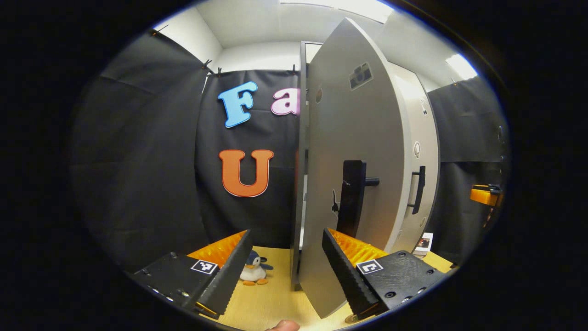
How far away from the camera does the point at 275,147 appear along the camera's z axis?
2.853 feet

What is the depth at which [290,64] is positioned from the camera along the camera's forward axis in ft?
2.945

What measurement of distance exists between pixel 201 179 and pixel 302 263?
2.589 feet

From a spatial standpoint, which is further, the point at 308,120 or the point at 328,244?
the point at 308,120

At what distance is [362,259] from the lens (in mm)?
76

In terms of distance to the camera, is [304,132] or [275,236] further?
[275,236]

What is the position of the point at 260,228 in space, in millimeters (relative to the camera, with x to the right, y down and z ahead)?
(-216, 456, 884)

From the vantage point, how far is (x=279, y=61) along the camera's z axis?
0.885 m

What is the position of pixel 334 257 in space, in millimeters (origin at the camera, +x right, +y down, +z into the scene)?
(34, 84, 97)

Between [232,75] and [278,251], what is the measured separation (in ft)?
4.846

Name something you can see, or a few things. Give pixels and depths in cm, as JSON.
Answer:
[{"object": "small penguin toy", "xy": [255, 271], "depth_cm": 44.4}]

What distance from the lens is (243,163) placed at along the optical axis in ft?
2.803

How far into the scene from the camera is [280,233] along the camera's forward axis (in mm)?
902

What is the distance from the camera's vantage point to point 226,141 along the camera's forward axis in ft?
2.751

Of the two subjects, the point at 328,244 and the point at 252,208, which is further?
the point at 252,208

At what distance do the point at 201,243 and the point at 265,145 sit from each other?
0.860 meters

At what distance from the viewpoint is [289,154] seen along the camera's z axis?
87.5cm

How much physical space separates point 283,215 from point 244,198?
0.274 meters
